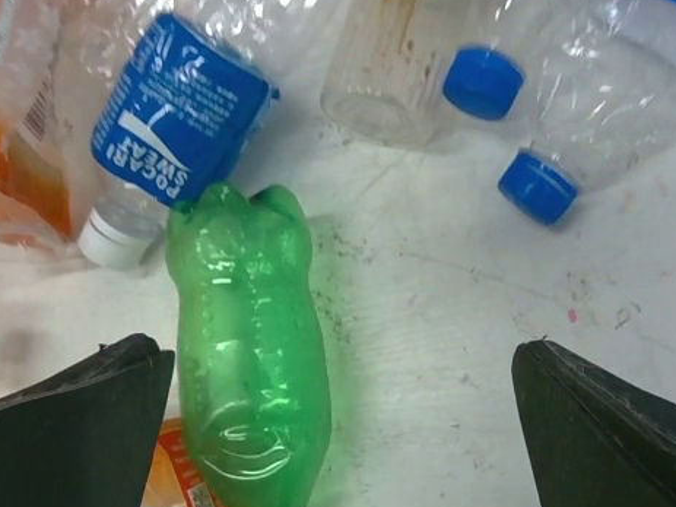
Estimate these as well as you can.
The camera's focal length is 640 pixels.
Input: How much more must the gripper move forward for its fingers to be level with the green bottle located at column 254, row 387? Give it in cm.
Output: 3.9
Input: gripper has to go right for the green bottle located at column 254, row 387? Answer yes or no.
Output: No
